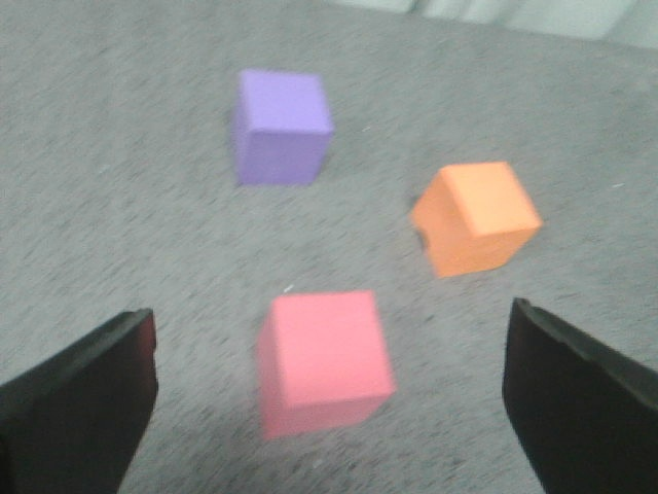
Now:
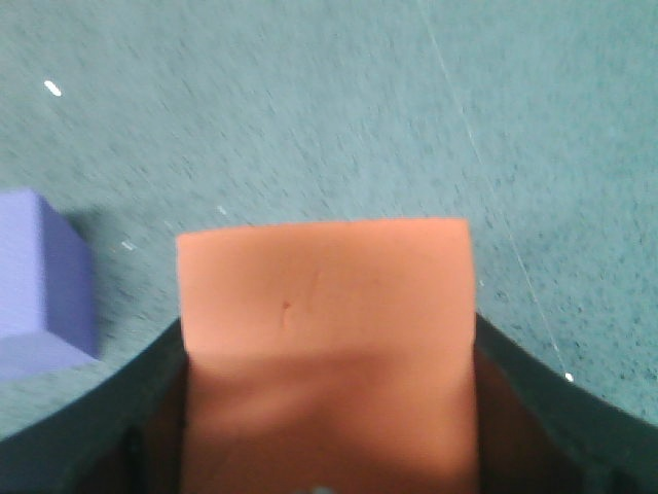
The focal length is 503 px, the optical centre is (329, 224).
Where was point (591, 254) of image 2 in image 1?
[564, 182]
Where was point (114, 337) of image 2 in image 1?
[321, 176]
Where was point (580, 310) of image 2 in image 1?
[561, 205]
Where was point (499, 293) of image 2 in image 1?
hidden
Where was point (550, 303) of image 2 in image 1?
[546, 200]
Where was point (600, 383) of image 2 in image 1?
[574, 238]
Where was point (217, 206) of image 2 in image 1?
[363, 125]
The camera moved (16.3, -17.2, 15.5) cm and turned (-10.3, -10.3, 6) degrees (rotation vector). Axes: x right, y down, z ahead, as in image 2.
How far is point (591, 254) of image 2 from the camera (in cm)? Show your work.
In image 1: (564, 182)
Lens distortion: small
With the camera's turn undone = (564, 182) rotated by (10.3, 10.3, -6) degrees = (686, 44)
Shift in y = 44 - 254 = -210 px
Pixels from centre = 44 - 224 = -180 px
Depth = (focal length * move down - pixels from centre * move ahead) / shift = (503 * (-17.2) - (-180) * 15.5) / (-210) = (-8651.6 - (-2790)) / (-210) = -5861.6 / (-210) = 27.9 cm
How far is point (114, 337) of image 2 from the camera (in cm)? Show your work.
In image 1: (321, 176)
Lens distortion: small
With the camera's turn undone = (321, 176) rotated by (10.3, 10.3, -6) degrees = (403, 77)
Shift in x = 403 - 114 = 289 px
Pixels from centre = 403 - 329 = 74 px
Depth = (focal length * move right - pixels from centre * move ahead) / shift = (503 * 16.3 - 74 * 15.5) / 289 = (8198.9 - 1147) / 289 = 7051.9 / 289 = 24.4 cm
